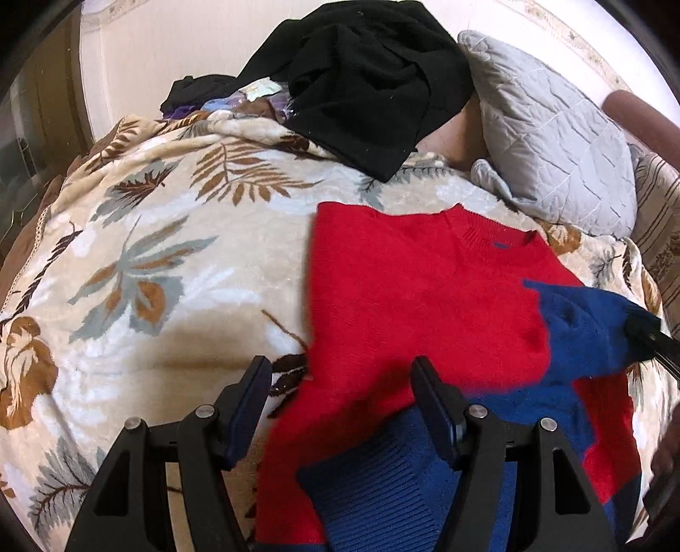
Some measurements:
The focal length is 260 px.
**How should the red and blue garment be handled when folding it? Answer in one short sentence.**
Grip the fabric gently and smooth it flat as you fold, without stretching the knit.

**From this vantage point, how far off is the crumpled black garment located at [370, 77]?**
28.9cm.

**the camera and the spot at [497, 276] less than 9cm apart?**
No.

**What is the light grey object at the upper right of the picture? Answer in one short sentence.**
It is a pillow with a quilted surface.

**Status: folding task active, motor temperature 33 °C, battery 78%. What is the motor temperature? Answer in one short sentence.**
The motor temperature is 33 °C.

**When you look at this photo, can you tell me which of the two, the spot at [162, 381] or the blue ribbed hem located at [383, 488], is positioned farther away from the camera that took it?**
The spot at [162, 381].

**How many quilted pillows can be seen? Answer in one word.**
One

